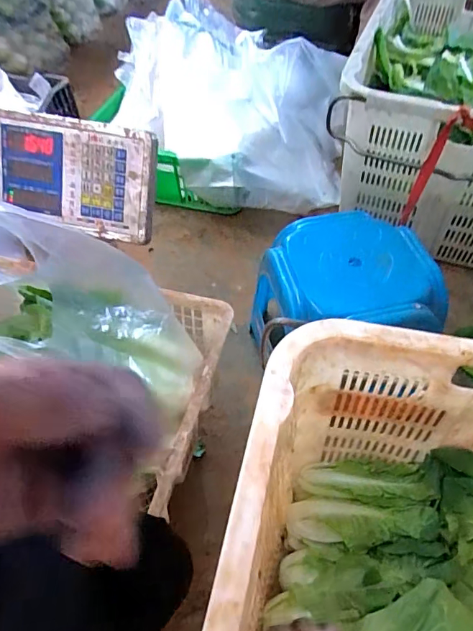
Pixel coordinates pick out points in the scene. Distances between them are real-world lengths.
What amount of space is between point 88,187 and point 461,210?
0.687 m

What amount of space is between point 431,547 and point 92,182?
65.9 centimetres

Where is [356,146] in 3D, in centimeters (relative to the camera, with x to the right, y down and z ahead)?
(23.7, -32.3, 87.2)

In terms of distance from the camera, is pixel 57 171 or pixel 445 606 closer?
pixel 445 606

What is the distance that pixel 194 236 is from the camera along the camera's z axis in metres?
1.145

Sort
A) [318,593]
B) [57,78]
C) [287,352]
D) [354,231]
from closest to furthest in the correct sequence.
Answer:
1. [287,352]
2. [318,593]
3. [354,231]
4. [57,78]

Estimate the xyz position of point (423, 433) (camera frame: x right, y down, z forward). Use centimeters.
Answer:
(23.9, 15.2, 54.1)

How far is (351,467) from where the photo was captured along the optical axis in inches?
24.44

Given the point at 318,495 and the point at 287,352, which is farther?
the point at 318,495

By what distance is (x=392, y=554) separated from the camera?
52.7 cm

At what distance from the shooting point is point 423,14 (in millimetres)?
1165

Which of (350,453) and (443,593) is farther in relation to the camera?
(350,453)

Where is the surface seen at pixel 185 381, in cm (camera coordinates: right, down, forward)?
(-6.1, 8.4, 55.9)

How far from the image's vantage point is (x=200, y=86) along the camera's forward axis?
1150mm

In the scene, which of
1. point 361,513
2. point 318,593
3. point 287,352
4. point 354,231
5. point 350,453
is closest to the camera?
point 287,352

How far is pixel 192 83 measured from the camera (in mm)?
1167

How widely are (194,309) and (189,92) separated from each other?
764mm

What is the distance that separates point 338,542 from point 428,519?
0.120 meters

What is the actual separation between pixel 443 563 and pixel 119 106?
1293 mm

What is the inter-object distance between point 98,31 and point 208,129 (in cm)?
95.2

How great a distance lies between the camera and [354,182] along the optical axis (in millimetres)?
927

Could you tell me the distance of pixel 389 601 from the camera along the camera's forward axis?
0.460 metres

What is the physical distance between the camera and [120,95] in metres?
1.292
